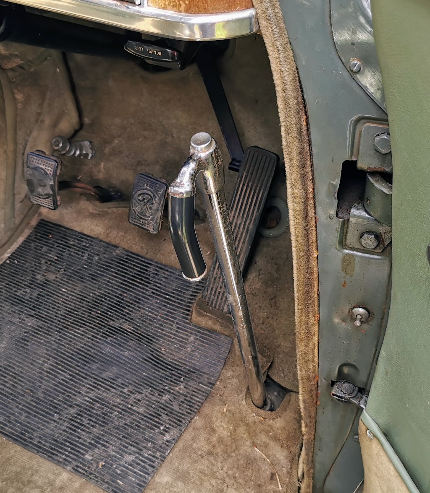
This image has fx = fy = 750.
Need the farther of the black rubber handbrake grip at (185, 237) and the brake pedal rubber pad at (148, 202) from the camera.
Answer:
the brake pedal rubber pad
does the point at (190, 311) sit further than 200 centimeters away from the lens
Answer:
no
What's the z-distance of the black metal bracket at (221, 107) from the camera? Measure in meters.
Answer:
around 1.222 meters
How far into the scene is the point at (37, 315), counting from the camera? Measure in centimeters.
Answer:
around 118.5 centimeters
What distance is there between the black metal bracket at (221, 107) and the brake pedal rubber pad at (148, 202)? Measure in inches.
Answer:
around 7.7 inches
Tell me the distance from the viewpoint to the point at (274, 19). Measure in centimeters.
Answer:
around 76.8 centimeters
